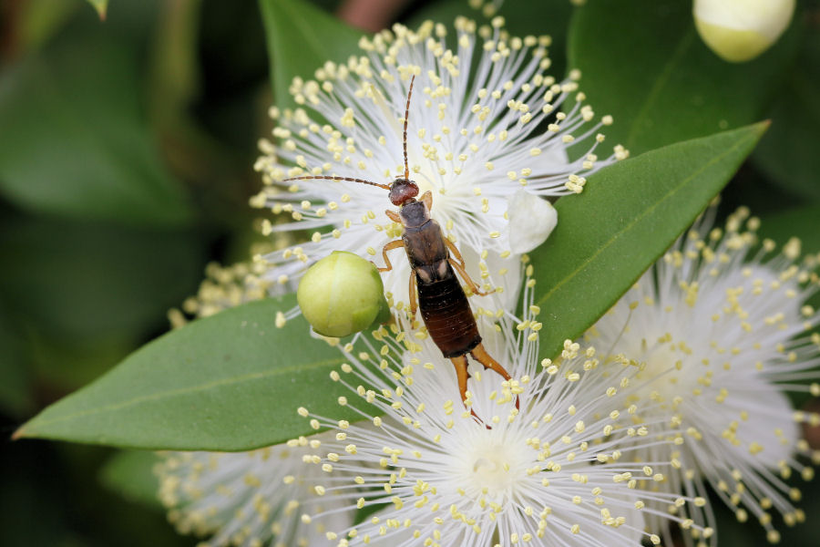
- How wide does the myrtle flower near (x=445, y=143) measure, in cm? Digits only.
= 2
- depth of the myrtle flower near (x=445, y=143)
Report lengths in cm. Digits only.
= 7
